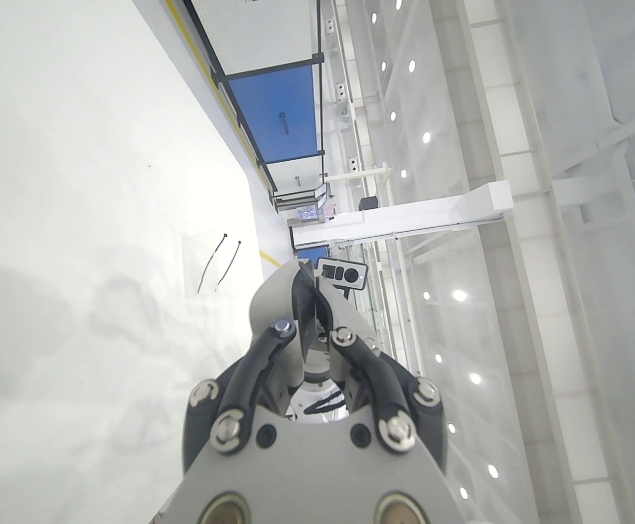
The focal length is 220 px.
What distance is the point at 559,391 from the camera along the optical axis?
7.113 feet

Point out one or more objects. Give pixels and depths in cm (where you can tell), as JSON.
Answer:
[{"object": "bench", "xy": [99, 150], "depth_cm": 19.8}, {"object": "black zip tie", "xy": [210, 259]}]

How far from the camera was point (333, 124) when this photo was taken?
400.8 centimetres

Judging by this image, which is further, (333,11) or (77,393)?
(333,11)

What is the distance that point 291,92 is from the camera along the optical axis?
1652 mm

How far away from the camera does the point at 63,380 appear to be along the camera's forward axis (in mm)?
154

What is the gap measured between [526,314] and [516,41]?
10.136 feet

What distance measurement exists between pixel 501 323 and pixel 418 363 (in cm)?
196.4

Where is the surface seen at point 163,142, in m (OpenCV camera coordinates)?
(-0.194, -0.163, 0.290)

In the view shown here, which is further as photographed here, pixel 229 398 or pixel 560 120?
pixel 560 120

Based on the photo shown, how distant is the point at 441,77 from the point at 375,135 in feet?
4.318

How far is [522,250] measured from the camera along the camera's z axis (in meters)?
2.359

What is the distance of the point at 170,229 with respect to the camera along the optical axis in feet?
0.944

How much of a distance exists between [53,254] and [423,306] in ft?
15.045

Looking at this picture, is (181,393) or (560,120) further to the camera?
(560,120)

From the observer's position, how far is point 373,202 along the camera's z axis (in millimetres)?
3305

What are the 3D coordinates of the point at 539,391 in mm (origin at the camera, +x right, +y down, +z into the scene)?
(2607, 1419, 2510)

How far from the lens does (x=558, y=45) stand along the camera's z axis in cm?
214.6
